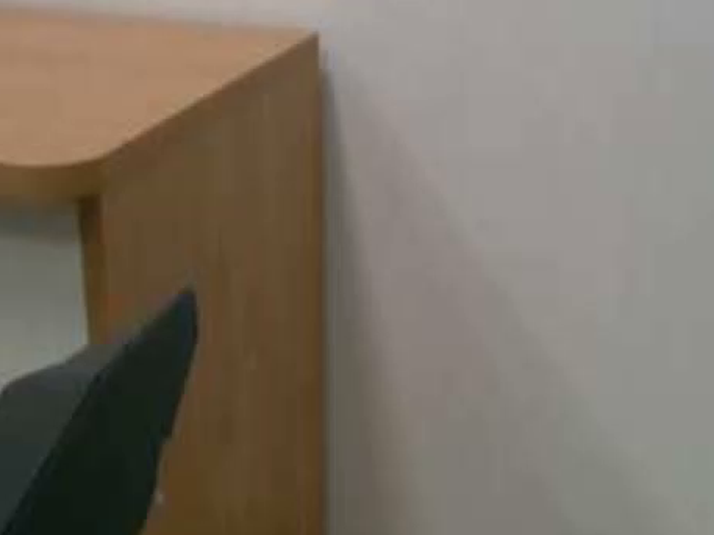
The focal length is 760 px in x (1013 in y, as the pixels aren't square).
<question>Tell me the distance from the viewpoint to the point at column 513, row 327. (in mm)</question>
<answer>about 703 millimetres</answer>
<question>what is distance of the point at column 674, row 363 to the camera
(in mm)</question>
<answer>about 671 millimetres</answer>
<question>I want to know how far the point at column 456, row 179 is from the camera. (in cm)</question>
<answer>about 67.6 centimetres</answer>
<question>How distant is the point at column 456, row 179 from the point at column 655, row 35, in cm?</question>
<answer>about 19.3 centimetres</answer>
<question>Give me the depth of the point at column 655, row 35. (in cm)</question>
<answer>about 59.5 centimetres</answer>
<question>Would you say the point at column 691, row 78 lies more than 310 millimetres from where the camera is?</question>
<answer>yep</answer>
